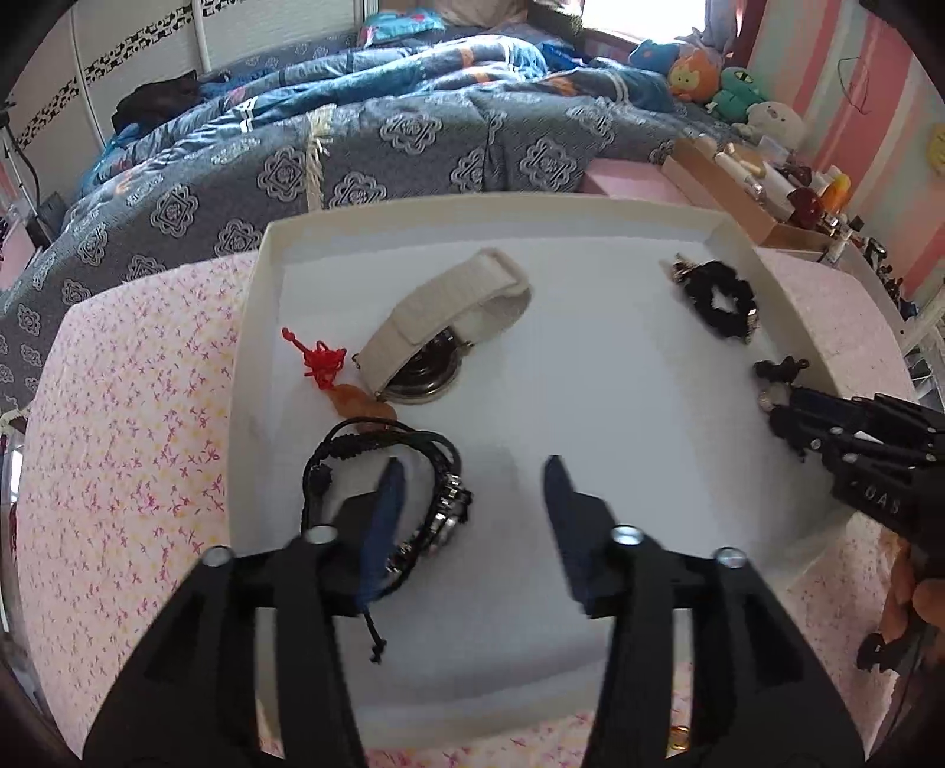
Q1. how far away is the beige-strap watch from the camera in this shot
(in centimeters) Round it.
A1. 14 centimeters.

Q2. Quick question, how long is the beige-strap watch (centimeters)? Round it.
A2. 8 centimeters.

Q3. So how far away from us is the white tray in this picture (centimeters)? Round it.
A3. 17 centimeters.

